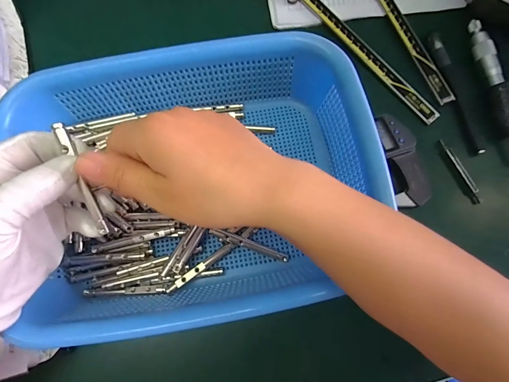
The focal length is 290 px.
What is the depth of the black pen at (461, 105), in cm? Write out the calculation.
Edges: (432, 33), (481, 153)
True span parallel to the image plane ≈ 13.2 cm
Span in pixels = √((481 - 432)² + (153 - 33)²) = 130 px
Depth = focal length · true span / span in pixels = 290 · 13.2 / 130 = 29.4 cm
